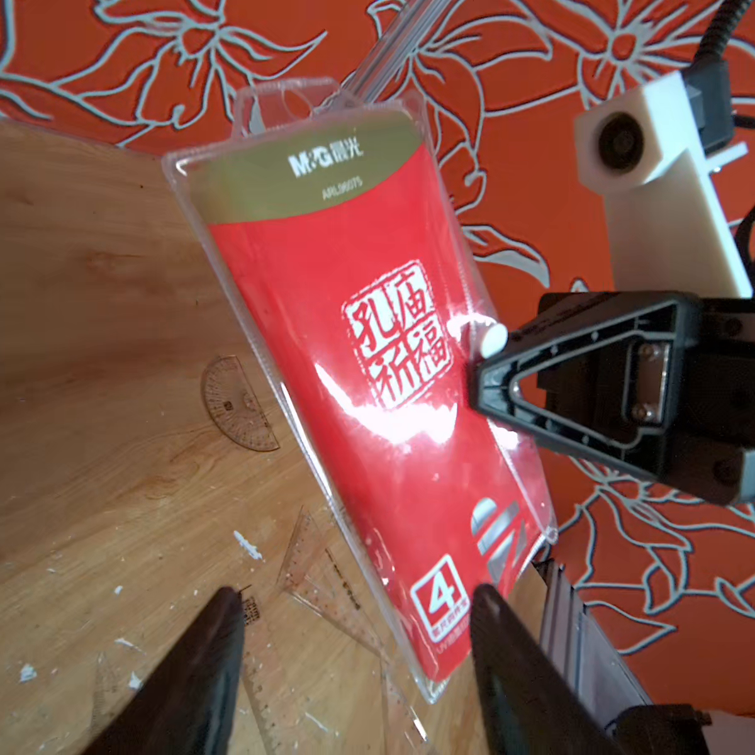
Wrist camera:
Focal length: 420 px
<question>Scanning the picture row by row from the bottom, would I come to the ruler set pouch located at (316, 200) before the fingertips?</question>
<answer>No.</answer>
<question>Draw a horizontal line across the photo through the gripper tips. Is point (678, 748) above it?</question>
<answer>No.</answer>
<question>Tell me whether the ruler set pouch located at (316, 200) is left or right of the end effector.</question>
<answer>The ruler set pouch located at (316, 200)? left.</answer>
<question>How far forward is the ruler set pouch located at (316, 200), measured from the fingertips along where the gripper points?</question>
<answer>About 74 millimeters.</answer>
